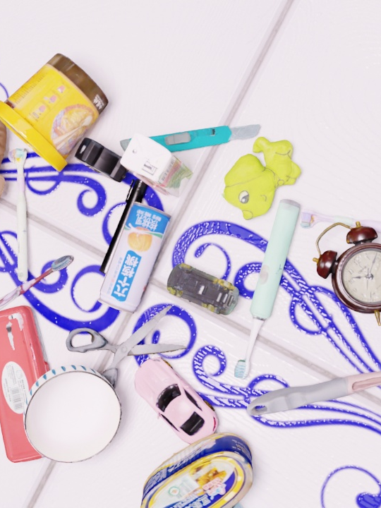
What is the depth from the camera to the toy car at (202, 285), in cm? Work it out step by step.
Edges: (169, 274), (236, 304)
Physical span parallel to the image plane: about 9.0 cm
Apparent span = sqrt((236 - 169)^2 + (304 - 274)^2) = 73 px
Focal length: about 650 px
Depth = focal length * physical span / apparent span = 650 * 9.0 / 73 = 80.1 cm
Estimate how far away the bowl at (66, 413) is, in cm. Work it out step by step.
Edges: (23, 413), (121, 413)
Physical span parallel to the image plane: about 12.1 cm
Apparent span = 121 - 23 = 98 px
Depth = focal length * physical span / apparent span = 650 * 12.1 / 98 = 80.3 cm
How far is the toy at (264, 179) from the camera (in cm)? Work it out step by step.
Edges: (291, 143), (232, 205)
Physical span parallel to the image plane: about 10.5 cm
Apparent span = sqrt((291 - 232)^2 + (205 - 143)^2) = 86 px
Depth = focal length * physical span / apparent span = 650 * 10.5 / 86 = 79.4 cm
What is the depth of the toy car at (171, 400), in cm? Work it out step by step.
Edges: (140, 365), (210, 435)
Physical span parallel to the image plane: about 12.1 cm
Apparent span = sqrt((210 - 140)^2 + (435 - 365)^2) = 99 px
Depth = focal length * physical span / apparent span = 650 * 12.1 / 99 = 79.4 cm
